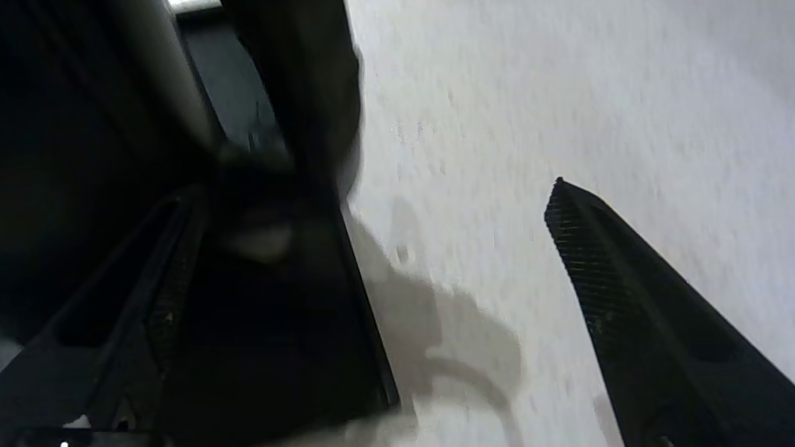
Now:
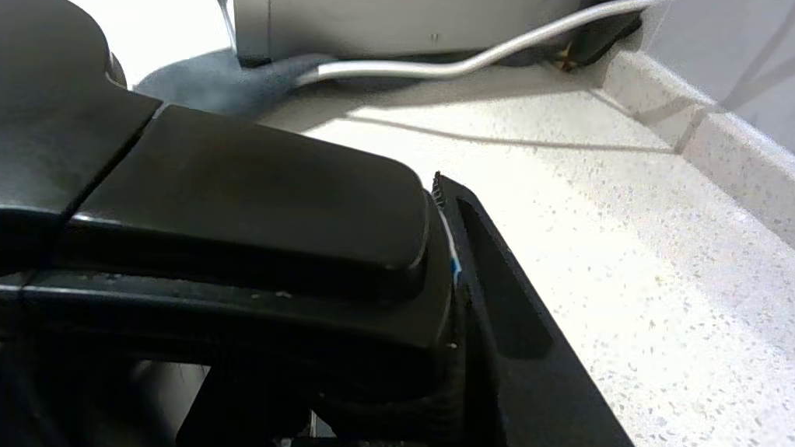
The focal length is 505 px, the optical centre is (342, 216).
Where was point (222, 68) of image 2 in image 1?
out of view
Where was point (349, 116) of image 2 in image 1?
out of view
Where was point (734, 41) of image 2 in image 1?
out of view
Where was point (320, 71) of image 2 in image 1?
out of view
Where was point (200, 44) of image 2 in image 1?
out of view
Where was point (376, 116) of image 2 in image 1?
out of view
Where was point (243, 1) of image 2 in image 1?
out of view
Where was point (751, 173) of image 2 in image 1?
out of view
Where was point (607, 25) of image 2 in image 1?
out of view
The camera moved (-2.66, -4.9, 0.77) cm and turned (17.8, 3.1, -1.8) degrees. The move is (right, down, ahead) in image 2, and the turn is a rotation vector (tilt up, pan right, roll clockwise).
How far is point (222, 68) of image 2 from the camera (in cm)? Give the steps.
Same point in image 1: out of view, so can't triangulate
Depth ~ 40.2 cm
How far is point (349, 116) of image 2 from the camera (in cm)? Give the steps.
Same point in image 1: out of view, so can't triangulate
Depth ~ 44.1 cm
